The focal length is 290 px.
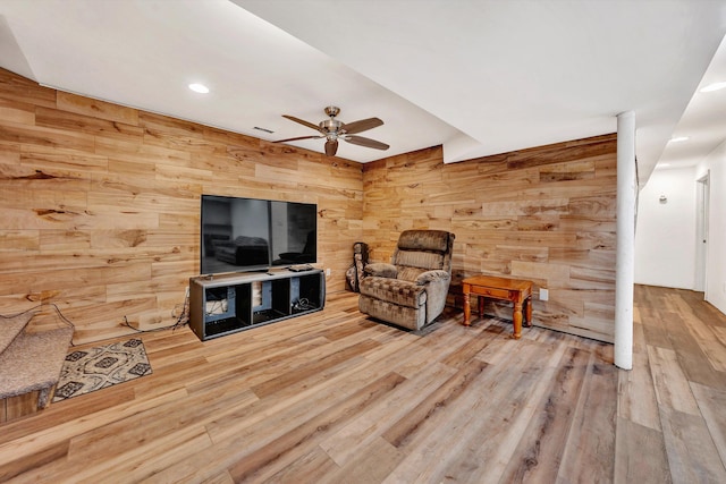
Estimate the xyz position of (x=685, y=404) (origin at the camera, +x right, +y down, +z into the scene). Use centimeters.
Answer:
(206, 103, 182)

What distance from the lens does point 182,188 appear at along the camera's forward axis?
3.17m

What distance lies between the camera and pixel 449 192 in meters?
3.98

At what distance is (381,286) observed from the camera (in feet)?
10.7

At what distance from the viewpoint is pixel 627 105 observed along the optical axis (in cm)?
213

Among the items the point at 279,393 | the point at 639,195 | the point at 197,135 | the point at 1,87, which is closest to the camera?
the point at 279,393

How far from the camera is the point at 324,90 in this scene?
2434 millimetres

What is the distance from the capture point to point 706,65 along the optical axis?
160cm

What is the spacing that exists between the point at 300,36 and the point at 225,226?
7.26 feet

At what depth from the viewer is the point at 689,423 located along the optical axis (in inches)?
64.9

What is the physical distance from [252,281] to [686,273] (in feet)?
23.7

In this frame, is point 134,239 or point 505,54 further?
point 134,239

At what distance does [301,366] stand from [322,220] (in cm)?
261

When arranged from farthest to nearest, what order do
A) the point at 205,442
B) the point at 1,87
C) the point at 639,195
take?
the point at 639,195 > the point at 1,87 > the point at 205,442

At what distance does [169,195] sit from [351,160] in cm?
276

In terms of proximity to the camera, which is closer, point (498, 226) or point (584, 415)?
point (584, 415)

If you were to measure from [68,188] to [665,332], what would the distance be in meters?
6.03

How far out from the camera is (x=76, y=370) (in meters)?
2.20

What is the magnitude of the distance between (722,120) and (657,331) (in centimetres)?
233

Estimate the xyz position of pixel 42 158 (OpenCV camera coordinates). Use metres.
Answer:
(-2.76, -0.72, 2.47)

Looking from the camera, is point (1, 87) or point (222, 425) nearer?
point (222, 425)

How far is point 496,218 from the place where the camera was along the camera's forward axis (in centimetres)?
354

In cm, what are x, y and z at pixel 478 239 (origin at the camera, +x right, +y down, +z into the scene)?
(149, -3, 371)
